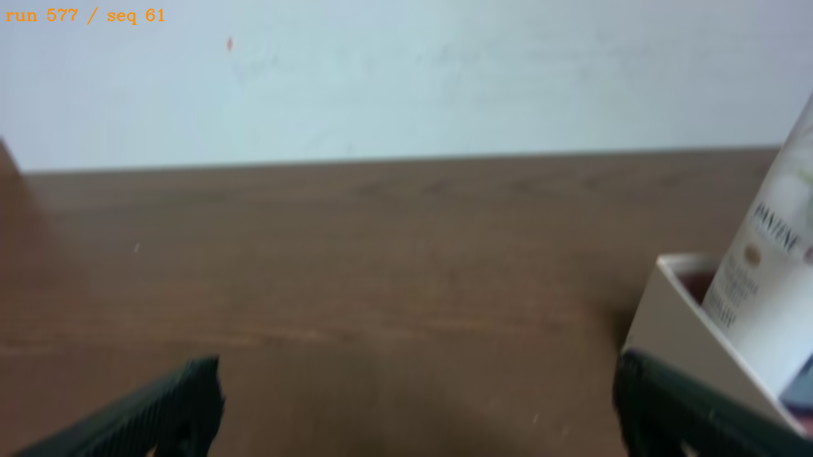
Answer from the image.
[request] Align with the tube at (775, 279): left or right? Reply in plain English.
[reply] Pretty sure it's right.
